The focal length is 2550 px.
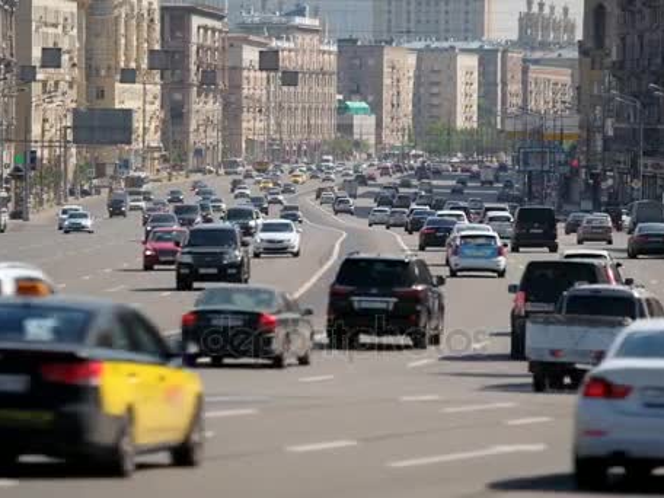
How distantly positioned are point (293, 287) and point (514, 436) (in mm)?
37251

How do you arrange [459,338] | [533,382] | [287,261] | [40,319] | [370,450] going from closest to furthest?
[40,319] < [370,450] < [533,382] < [459,338] < [287,261]

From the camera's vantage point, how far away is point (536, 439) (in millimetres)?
22772

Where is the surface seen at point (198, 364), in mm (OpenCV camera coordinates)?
(-1823, 1584, 34854)

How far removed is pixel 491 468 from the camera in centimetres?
1967

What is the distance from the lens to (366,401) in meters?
27.5

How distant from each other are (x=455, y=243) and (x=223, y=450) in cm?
4754

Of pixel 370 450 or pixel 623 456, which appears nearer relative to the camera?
pixel 623 456

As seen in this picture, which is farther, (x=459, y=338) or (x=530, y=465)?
(x=459, y=338)

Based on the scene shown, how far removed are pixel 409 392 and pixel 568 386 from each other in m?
3.12

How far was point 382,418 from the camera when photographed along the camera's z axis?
24.8 metres

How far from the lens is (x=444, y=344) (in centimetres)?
4193

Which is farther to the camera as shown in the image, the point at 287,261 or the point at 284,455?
the point at 287,261

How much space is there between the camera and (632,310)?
104 feet

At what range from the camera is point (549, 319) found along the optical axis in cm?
3063

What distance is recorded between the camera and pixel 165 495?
1677 cm

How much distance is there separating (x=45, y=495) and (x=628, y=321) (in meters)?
15.4

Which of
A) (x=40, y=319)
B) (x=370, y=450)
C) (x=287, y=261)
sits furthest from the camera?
(x=287, y=261)

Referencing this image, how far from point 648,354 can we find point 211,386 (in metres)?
12.1

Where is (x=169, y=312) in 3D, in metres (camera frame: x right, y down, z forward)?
(-3.10, 1.21, 48.64)

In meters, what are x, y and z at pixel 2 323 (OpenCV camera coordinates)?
(-2.25, 0.51, 17.37)

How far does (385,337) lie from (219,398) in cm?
1441

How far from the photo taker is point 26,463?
61.5 ft
